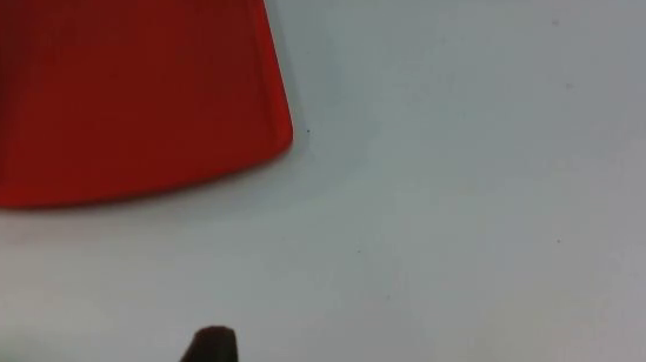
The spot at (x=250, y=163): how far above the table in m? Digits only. 0.019
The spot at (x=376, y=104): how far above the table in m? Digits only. 0.000
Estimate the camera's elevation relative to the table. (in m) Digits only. 0.385
